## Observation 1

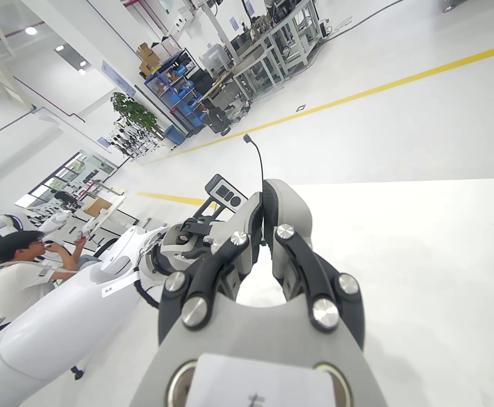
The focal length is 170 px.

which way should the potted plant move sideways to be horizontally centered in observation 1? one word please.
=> Right.
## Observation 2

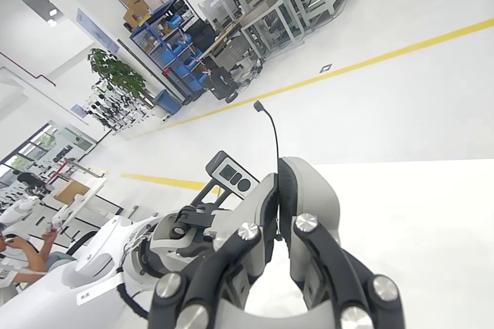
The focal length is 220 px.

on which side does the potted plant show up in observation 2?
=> Left.
